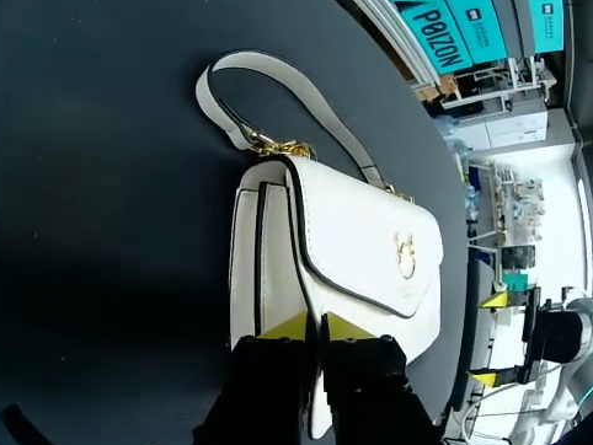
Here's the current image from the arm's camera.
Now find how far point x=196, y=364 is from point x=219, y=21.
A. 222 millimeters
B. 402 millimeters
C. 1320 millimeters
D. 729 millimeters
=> A. 222 millimeters
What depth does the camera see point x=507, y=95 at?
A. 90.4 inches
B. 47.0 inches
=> A. 90.4 inches
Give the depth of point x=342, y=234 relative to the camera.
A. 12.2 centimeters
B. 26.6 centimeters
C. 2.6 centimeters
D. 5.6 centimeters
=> A. 12.2 centimeters
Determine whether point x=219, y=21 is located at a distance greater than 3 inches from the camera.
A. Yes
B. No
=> A. Yes
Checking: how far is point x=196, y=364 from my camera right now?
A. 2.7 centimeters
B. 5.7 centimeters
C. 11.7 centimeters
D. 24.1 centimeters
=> C. 11.7 centimeters
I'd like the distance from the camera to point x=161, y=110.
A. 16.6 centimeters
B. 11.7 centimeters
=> B. 11.7 centimeters
